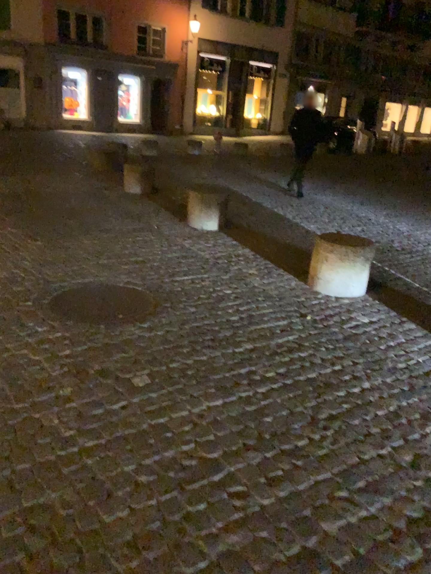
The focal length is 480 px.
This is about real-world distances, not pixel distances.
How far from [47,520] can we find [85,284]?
7.25 ft

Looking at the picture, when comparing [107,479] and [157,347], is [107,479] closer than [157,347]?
Yes

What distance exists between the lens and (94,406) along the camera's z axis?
225 cm

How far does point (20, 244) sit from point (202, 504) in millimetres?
3421

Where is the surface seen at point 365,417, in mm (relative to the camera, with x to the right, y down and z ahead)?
(749, 676, 2369)

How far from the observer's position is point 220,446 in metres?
2.05

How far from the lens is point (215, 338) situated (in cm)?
301

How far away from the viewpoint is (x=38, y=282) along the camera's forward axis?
3.62 m

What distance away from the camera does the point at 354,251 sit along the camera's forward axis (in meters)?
3.84

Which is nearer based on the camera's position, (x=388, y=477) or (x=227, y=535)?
(x=227, y=535)

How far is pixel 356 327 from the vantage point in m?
3.40

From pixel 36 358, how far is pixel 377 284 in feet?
9.62

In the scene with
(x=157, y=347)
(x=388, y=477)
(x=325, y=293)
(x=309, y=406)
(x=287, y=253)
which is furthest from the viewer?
(x=287, y=253)

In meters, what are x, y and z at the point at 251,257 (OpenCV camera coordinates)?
(0.37, -0.23, 4.79)

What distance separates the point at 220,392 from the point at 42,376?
909mm

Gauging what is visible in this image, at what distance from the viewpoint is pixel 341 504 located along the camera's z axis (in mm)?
1801

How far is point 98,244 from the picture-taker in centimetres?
468

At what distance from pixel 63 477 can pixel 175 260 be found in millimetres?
2812

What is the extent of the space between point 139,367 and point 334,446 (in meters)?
1.09

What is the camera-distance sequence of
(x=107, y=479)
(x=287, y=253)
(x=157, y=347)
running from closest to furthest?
(x=107, y=479), (x=157, y=347), (x=287, y=253)

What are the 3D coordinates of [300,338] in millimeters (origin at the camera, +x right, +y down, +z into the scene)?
(566, 381, 3143)

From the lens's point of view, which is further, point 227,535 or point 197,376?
point 197,376

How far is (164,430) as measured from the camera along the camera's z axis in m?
2.12
